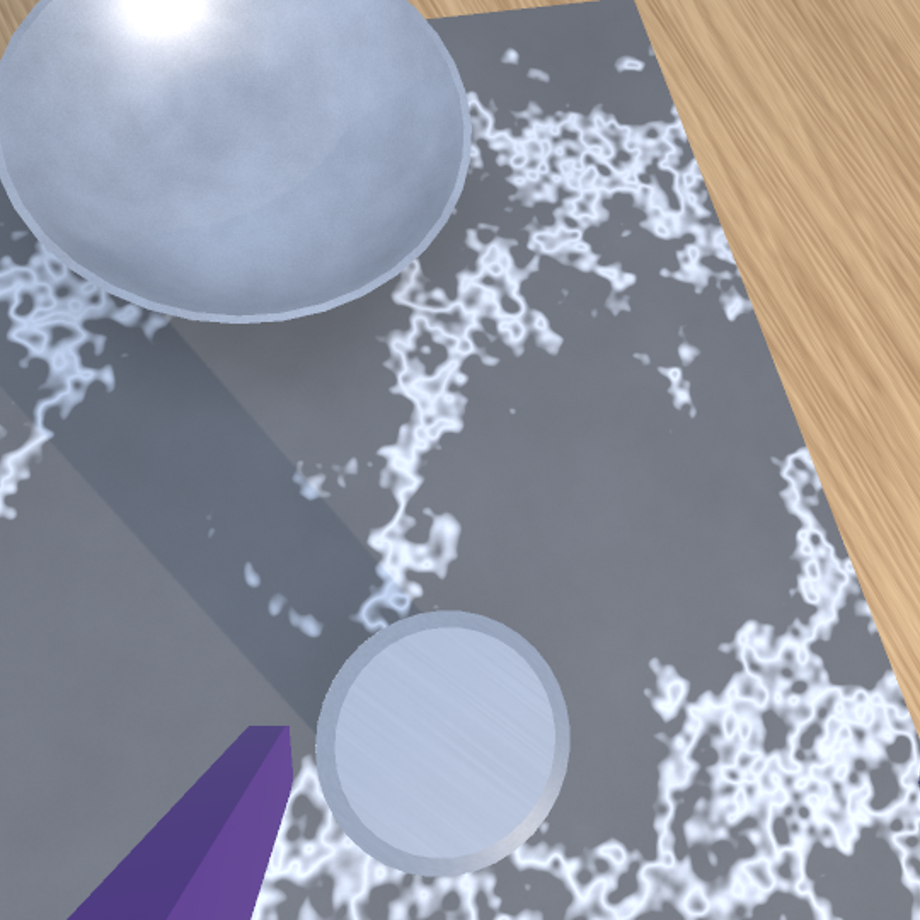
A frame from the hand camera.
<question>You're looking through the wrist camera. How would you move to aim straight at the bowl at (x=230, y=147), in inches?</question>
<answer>5.1 to the left; 2.9 up</answer>
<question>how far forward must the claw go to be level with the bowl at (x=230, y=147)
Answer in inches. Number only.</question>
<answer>11.5</answer>
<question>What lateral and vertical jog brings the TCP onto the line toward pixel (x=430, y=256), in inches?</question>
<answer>2.0 to the left; 1.2 up</answer>
